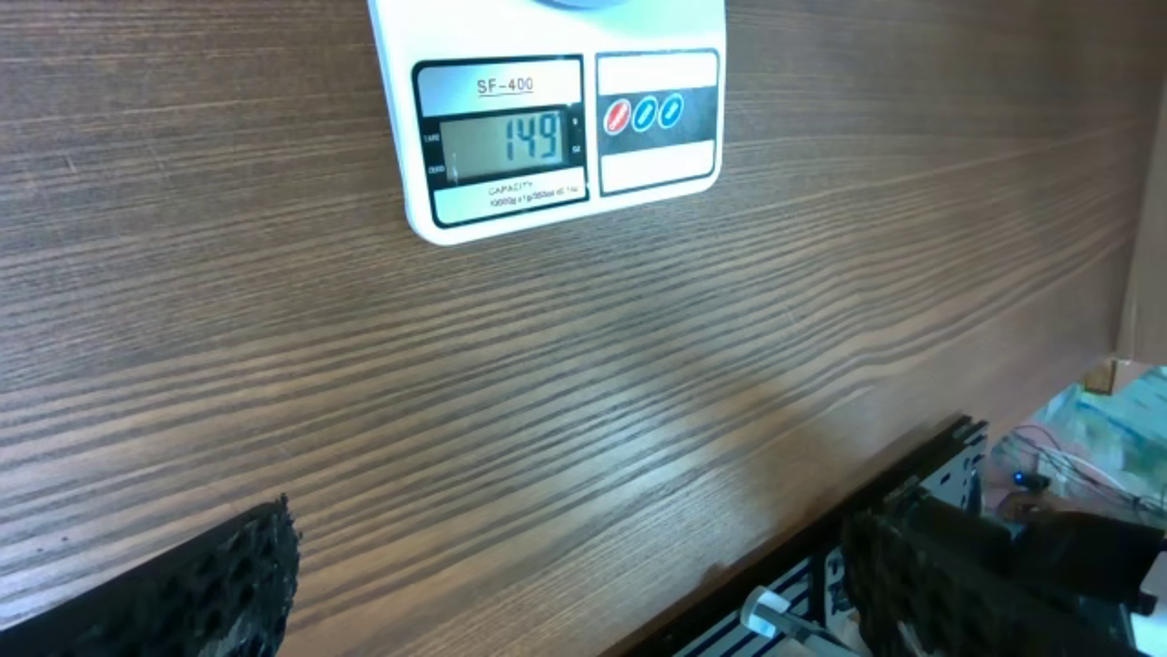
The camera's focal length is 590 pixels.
With fingers that open to 4 centimetres, is the display too wide for the gripper to close around it?
Options: No | Yes
=> No
i want the display at x=496, y=145 where the scale at x=557, y=97 is. how far left/right, up/down and forward/back in camera terms?
Options: right by 2.1 centimetres, then up by 2.0 centimetres, then forward by 0.8 centimetres | left by 2.1 centimetres, then up by 2.0 centimetres, then forward by 0.8 centimetres | left by 2.1 centimetres, then down by 2.0 centimetres, then forward by 0.8 centimetres | right by 2.1 centimetres, then down by 2.0 centimetres, then forward by 0.8 centimetres
=> right by 2.1 centimetres, then up by 2.0 centimetres, then forward by 0.8 centimetres
